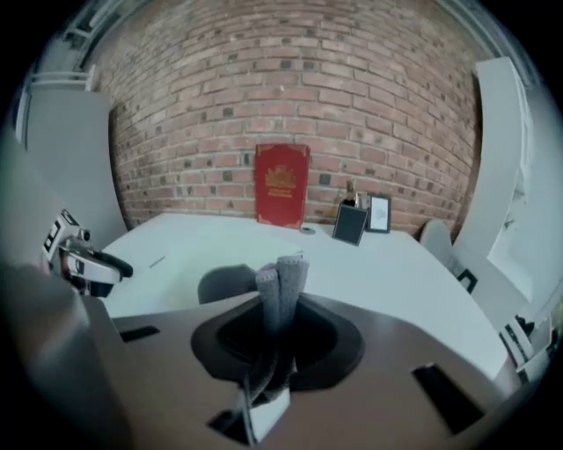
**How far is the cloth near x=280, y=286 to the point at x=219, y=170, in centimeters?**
Approximately 52.3 cm.

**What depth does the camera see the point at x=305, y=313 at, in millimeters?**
Approximately 82 mm.

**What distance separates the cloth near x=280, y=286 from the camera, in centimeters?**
Approximately 9.1 cm.

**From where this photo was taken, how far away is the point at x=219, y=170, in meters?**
Approximately 0.467 m.

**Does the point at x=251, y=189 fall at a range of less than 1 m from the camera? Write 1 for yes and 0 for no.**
1

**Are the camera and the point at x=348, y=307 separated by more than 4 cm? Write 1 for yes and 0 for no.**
1

